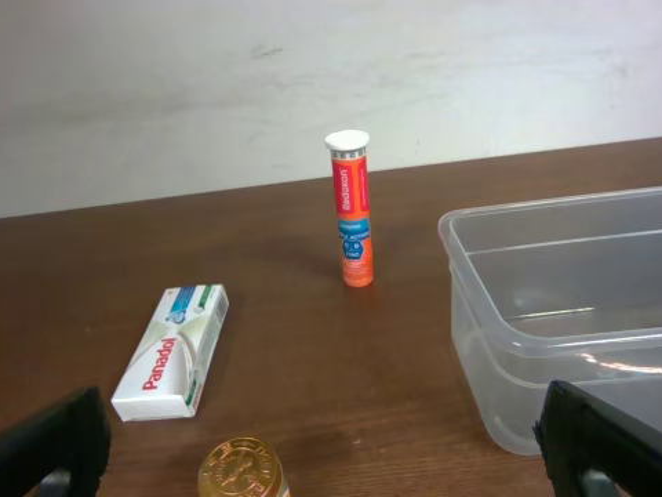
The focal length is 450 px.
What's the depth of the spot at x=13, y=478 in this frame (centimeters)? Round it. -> 7 centimeters
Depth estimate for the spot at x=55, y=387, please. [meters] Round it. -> 0.34 meters
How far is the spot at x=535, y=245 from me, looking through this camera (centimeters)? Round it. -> 32 centimeters
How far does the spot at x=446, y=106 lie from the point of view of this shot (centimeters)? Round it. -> 59 centimeters
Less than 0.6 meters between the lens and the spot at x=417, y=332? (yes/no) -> Yes
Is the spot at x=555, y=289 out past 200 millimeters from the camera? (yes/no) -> Yes
